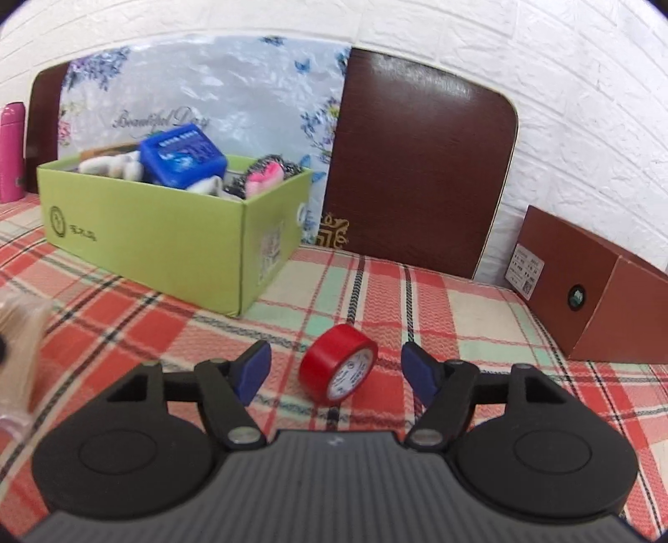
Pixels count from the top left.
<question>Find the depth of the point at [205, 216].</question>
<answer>183mm</answer>
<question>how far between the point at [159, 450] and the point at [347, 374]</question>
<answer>112mm</answer>
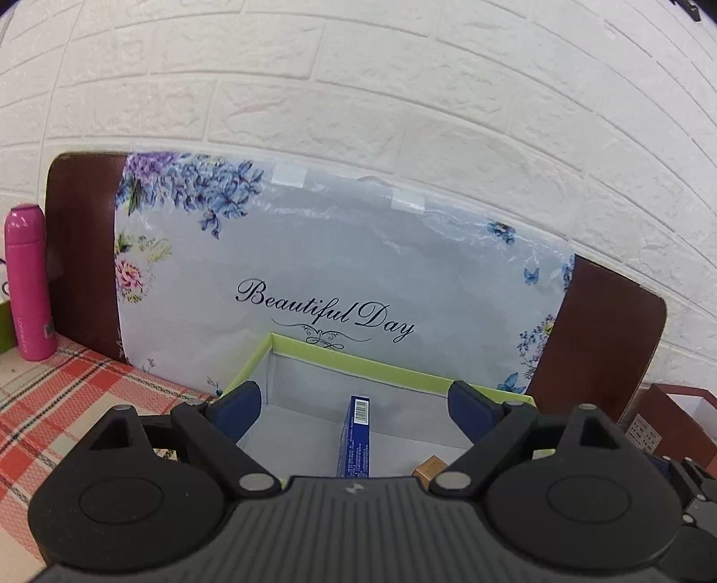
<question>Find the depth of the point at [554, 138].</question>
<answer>268mm</answer>
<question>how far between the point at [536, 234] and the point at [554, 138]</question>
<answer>107mm</answer>
